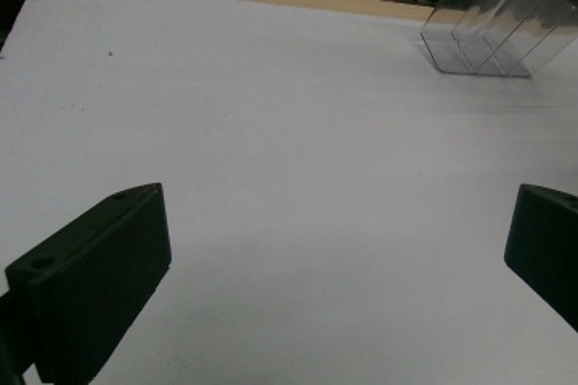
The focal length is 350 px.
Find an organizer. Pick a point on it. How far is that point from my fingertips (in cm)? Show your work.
Where the fingertips would meet: at (345, 198), depth ≈ 11.2 cm
Organizer: at (508, 37), depth ≈ 33.0 cm
Forward = object depth - fingertip depth = 33.0 - 11.2 = 21.8 cm
Right of the fingertips ≈ 17.5 cm
Down from the fingertips ≈ -15.0 cm
Distance = √(forward² + right² + down²) = √(21.8² + 17.5² + (-15.0)²) = 31.7 cm
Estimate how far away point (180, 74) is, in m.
0.245
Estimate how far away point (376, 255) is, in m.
0.187
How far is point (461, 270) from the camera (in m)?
0.194
